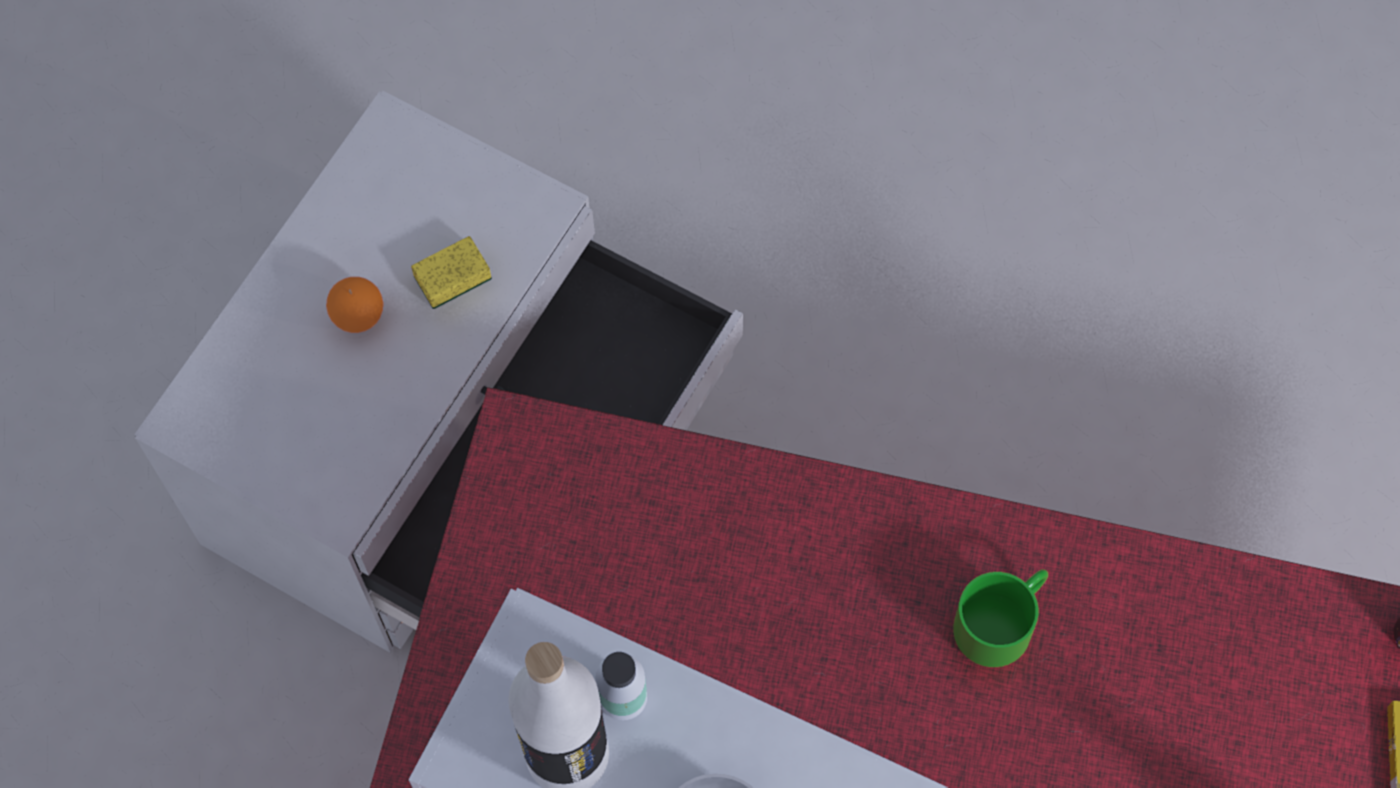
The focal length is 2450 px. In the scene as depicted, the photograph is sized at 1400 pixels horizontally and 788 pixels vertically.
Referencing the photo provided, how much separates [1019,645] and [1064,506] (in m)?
0.79

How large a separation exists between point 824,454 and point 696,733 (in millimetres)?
1288

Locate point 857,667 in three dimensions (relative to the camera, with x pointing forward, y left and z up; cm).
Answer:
(275.1, -17.7, -30.7)

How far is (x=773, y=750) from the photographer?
2.23 metres

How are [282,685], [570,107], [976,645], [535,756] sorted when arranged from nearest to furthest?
[535,756] < [976,645] < [282,685] < [570,107]

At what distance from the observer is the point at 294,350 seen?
3121 millimetres

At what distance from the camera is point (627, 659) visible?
2168 millimetres

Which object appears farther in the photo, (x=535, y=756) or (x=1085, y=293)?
(x=1085, y=293)

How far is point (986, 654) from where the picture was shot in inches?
106.69

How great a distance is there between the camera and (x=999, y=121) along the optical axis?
3698 mm

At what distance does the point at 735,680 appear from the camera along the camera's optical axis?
2747 mm

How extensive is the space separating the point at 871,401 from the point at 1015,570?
764 millimetres

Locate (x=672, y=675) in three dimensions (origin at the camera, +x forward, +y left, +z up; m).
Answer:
(2.261, 0.025, -0.260)

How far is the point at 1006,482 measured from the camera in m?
3.48

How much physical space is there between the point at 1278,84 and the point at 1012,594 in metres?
1.30

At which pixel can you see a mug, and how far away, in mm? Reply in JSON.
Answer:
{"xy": [997, 617], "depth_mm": 2768}

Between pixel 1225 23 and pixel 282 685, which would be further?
pixel 1225 23

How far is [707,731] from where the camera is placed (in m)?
2.24
